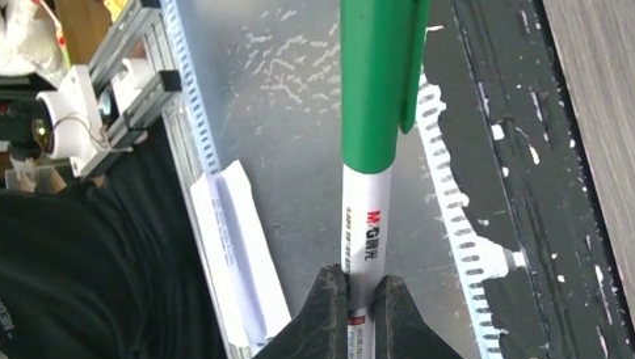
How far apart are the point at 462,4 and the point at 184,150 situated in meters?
0.488

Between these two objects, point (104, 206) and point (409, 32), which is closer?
point (409, 32)

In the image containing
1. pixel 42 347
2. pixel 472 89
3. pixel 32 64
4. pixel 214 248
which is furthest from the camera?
pixel 32 64

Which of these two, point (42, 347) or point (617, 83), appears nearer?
point (617, 83)

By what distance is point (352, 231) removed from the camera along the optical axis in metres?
0.123

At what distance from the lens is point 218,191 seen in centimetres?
72.6

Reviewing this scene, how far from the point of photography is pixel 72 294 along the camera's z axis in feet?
3.627

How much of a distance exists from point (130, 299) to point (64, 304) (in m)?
0.114

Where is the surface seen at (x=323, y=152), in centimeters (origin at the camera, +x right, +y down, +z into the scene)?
(0.8, -2.6, 56.6)

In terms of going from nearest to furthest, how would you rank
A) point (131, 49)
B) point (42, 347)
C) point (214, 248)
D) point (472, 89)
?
point (472, 89)
point (214, 248)
point (131, 49)
point (42, 347)

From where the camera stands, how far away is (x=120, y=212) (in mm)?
1185

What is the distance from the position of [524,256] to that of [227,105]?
0.416m

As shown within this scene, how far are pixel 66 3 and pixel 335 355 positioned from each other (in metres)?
3.022

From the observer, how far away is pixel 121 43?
866 mm

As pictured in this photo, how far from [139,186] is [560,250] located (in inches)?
36.22

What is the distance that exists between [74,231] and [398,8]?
1199 millimetres

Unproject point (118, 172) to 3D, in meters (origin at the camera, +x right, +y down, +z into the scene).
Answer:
(-0.387, -0.012, 1.168)

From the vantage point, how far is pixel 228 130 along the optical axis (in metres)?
0.700

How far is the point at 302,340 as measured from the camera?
0.098m

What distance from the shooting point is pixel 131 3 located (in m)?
0.803

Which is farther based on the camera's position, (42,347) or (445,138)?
(42,347)

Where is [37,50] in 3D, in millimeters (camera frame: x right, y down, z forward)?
(-1332, -615, 2915)

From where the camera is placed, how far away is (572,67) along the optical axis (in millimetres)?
355
